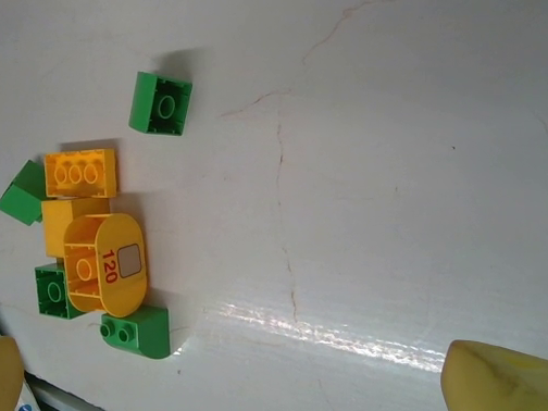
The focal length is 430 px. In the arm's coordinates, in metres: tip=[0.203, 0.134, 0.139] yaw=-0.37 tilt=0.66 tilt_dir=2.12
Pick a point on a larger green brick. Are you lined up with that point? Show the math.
Larger green brick: pixel (24, 195)
Going straight down, the gripper lands at: (373, 258)
Offset right in the picture ≈ -0.242 m
Offset up in the picture ≈ 0.023 m
Picture right, in the arm's axes = (cos(yaw), sin(yaw)) = (cos(-0.37), sin(-0.37)) = (0.932, -0.362)
Picture up, in the arm's axes = (-sin(yaw), cos(yaw)) = (0.362, 0.932)
Move = offset right · picture right + offset up · picture up = -0.242 · (0.932, -0.362) + 0.023 · (0.362, 0.932) = (-0.217, 0.109) m
Goal = tip + move = (0.203, 0.134) + (-0.217, 0.109) = (-0.014, 0.243) m
Length of the move = √((-0.217)² + 0.109²) = 0.243 m
Lined up (within 0.02 m)? 0.243 ≥ 0.02, so no
